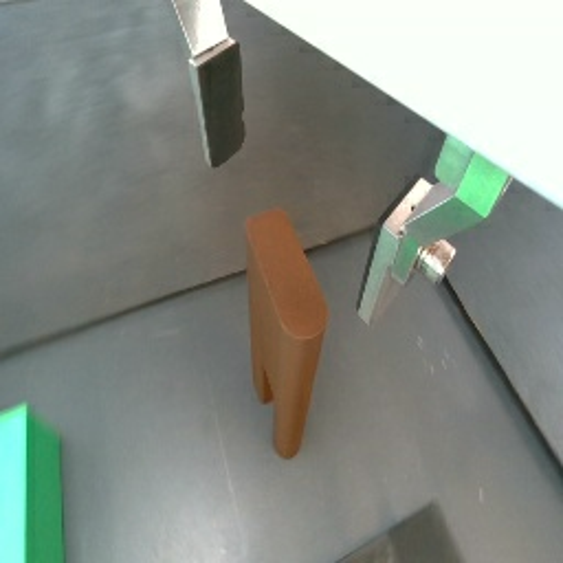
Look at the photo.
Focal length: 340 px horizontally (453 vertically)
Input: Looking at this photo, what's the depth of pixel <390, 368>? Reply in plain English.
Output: Around 31.3cm.
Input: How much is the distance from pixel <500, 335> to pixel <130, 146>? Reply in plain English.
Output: About 35.7cm, straight-line.
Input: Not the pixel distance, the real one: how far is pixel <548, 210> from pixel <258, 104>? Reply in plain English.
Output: Looks like 27.3cm.
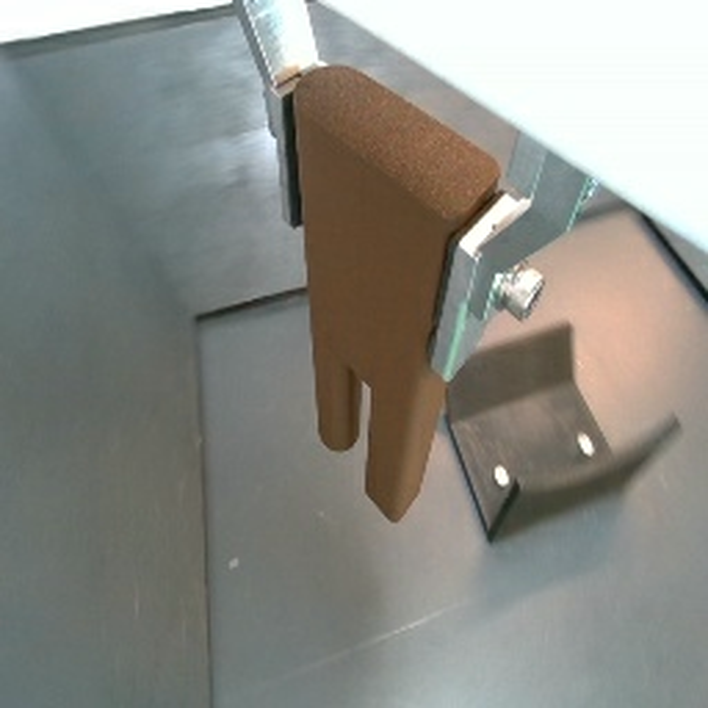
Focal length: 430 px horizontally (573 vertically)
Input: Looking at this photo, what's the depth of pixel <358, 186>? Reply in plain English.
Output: Around 12.6cm.
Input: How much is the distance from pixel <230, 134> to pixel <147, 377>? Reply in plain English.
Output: About 18.8cm, straight-line.
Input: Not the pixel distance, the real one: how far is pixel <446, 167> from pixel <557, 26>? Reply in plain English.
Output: Looks like 5.0cm.
